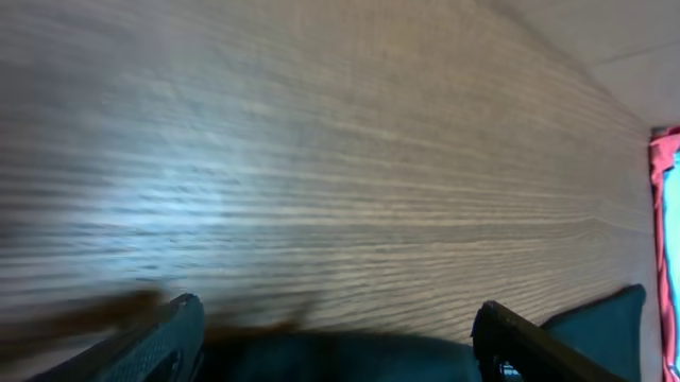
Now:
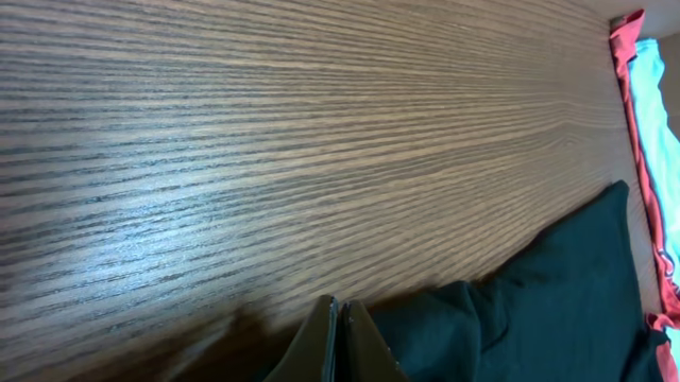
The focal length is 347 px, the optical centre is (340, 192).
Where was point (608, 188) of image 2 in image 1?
[625, 289]
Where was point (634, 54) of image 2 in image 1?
[672, 165]
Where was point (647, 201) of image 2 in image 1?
[664, 310]
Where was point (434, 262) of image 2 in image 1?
[454, 322]
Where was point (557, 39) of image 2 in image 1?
[598, 140]
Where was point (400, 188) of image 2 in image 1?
[439, 250]
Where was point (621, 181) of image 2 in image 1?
[639, 285]
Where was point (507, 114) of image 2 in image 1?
[541, 201]
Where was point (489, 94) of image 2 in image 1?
[528, 181]
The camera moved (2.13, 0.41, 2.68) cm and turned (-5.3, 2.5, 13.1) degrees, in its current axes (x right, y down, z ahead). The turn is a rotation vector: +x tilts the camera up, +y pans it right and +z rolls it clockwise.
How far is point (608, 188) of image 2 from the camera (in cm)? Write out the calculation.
Match in image 1: (625, 289)
Lens distortion: small
Without the rotation = (625, 289) rotated by (5.3, -2.5, -13.1) degrees = (607, 191)
Shift in y = 191 - 188 = 3 px, too small to triangulate
Depth ≈ 40.9 cm
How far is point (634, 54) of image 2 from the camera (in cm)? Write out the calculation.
Match in image 1: (672, 165)
Lens distortion: small
Without the rotation = (672, 165) rotated by (5.3, -2.5, -13.1) degrees = (633, 62)
Shift in y = 62 - 54 = 8 px, too small to triangulate
Depth ≈ 53.5 cm
